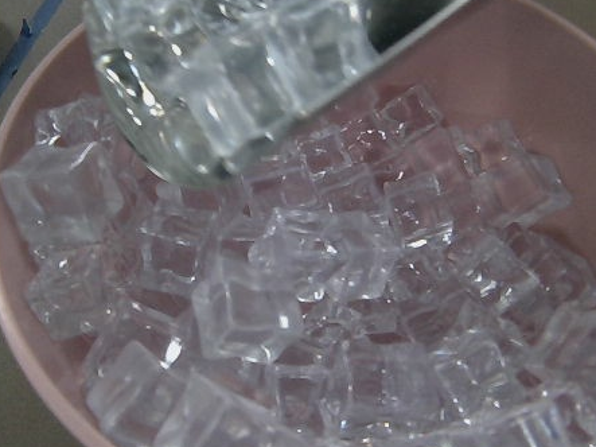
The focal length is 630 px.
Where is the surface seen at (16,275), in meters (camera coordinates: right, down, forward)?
(-0.072, 0.013, 0.157)

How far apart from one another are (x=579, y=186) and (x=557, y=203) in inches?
0.55

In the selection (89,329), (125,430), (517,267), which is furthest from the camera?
(517,267)

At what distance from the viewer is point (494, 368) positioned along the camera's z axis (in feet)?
0.62

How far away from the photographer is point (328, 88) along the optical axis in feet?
0.51

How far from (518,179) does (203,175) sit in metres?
0.13

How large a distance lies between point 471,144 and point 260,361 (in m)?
0.12

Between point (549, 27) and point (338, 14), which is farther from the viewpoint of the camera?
point (549, 27)

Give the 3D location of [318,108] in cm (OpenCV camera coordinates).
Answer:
(0.5, -2.8, 15.3)

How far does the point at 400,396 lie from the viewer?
183 millimetres

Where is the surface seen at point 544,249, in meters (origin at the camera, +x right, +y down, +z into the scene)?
(0.084, 0.009, 0.220)

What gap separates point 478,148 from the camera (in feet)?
0.79

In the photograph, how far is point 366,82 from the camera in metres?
0.16

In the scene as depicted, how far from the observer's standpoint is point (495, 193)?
23.0cm

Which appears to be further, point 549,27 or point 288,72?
point 549,27

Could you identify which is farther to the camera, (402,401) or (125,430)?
(402,401)

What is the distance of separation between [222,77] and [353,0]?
0.123 ft

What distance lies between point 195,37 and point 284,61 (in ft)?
0.08

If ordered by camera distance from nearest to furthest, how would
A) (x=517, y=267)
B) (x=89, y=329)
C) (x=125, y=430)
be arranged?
(x=125, y=430) < (x=89, y=329) < (x=517, y=267)

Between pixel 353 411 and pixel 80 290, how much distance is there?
3.33 inches

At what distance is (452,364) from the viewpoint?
0.19m

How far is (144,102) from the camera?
159 mm

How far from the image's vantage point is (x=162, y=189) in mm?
208
